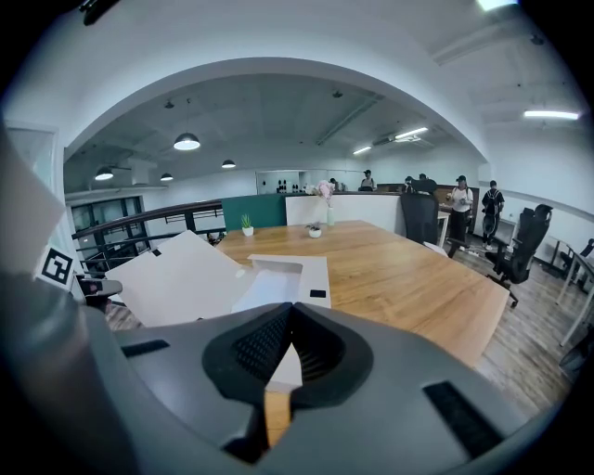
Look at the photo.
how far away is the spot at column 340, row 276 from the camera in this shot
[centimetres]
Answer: Its depth is about 39.9 cm.
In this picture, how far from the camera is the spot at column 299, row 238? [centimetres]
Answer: The camera is 71.7 cm from the spot at column 299, row 238.
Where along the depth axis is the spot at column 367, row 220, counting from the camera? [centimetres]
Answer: Maybe 110.3 cm.
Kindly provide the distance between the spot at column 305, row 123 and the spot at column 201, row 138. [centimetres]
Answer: They're about 380.0 cm apart.
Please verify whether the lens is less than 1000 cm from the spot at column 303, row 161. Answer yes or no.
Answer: Yes.
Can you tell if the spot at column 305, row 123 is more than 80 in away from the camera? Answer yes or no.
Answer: Yes.
